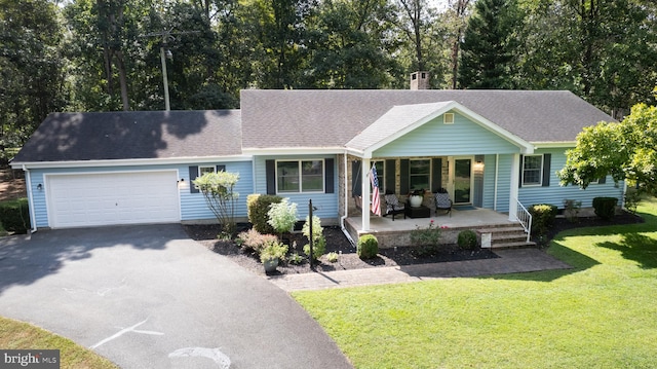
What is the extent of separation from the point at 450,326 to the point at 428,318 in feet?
1.45

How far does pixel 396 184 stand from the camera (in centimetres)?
1491

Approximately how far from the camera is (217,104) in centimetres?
2669

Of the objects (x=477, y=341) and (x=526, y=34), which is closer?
(x=477, y=341)

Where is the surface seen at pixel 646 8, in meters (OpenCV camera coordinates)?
(20.00, -11.05, 24.94)

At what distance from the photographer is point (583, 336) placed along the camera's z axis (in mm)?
6875

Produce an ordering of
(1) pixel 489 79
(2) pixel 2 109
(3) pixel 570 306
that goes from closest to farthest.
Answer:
1. (3) pixel 570 306
2. (2) pixel 2 109
3. (1) pixel 489 79

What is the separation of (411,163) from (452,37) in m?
23.3

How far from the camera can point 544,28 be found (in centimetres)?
2686

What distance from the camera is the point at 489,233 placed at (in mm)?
12164

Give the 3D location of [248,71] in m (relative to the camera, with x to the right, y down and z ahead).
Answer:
(-6.10, -8.65, 30.36)

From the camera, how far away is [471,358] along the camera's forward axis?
247 inches

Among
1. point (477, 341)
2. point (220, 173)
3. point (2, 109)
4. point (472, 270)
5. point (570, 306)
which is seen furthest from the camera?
point (2, 109)

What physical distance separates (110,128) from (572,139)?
18.3 meters

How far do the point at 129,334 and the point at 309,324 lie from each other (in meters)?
3.18

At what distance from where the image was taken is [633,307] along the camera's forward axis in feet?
26.3

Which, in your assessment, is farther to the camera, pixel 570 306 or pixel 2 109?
pixel 2 109

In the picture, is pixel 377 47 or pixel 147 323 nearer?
pixel 147 323

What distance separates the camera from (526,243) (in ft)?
40.5

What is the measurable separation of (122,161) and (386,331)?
37.9 ft

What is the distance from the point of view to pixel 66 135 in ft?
50.9

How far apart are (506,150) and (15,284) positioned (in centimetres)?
1361

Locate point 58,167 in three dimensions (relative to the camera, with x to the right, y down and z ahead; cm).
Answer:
(-959, -62, 1405)
